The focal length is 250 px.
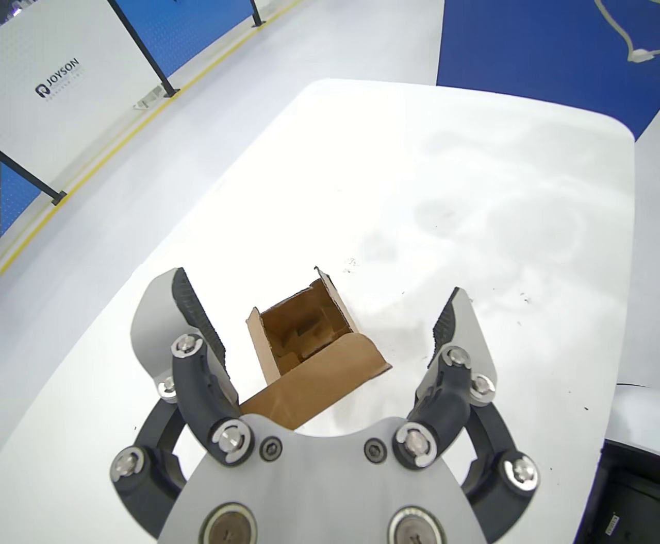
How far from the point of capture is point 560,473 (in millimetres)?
179

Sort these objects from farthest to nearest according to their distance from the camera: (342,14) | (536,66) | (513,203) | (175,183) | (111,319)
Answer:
(342,14)
(175,183)
(536,66)
(111,319)
(513,203)

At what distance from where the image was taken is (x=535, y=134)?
0.339m

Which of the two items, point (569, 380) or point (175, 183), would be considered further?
point (175, 183)

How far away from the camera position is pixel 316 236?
34.6 centimetres

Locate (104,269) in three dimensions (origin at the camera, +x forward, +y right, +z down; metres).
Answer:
(1.370, -1.254, -0.056)

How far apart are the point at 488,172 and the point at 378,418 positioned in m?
0.344

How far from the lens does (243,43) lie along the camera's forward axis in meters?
2.542

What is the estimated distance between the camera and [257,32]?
8.487ft

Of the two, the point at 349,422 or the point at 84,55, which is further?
the point at 84,55

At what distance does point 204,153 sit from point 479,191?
1.849m

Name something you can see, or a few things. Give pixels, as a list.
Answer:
- carton (304,330)

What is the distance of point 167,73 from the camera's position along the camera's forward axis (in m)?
2.175

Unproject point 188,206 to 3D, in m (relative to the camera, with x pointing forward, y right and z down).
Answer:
(1.446, -0.787, -0.431)

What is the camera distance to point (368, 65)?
5.692ft

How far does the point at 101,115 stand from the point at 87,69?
1.113ft

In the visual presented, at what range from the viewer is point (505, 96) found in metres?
0.390

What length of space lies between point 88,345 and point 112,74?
8.881 feet
